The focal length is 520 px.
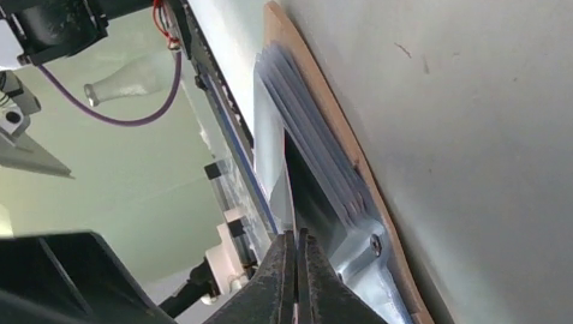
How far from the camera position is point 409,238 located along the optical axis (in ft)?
0.43

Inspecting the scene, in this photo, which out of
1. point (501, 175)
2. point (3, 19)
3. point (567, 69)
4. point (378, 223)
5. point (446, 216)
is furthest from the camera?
point (3, 19)

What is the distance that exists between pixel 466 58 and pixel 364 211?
6.7 cm

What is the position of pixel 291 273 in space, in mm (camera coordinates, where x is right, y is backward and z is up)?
(1, -110, -24)

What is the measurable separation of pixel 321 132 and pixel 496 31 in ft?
0.26

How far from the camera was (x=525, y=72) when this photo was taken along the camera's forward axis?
0.219 ft

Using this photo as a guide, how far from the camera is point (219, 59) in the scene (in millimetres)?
380

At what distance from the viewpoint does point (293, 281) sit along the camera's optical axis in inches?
4.12

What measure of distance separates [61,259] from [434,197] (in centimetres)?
16.4

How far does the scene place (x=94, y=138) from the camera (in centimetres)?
137.2

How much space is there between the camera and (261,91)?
0.529ft

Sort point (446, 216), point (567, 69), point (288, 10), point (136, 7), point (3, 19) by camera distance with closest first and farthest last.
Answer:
point (567, 69) < point (446, 216) < point (288, 10) < point (3, 19) < point (136, 7)

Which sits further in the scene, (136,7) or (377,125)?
(136,7)

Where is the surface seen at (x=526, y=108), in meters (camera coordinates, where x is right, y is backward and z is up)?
(0.032, -0.069, 0.007)

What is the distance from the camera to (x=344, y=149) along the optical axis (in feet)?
0.47

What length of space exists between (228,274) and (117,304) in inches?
37.71

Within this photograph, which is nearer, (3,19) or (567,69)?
(567,69)

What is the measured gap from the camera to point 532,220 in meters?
0.08

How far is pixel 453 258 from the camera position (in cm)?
10.9

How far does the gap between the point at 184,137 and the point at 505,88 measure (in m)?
1.50

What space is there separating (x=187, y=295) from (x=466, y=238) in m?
1.12

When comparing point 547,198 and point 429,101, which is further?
point 429,101

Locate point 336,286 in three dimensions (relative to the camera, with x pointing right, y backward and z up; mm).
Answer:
(10, -102, -25)
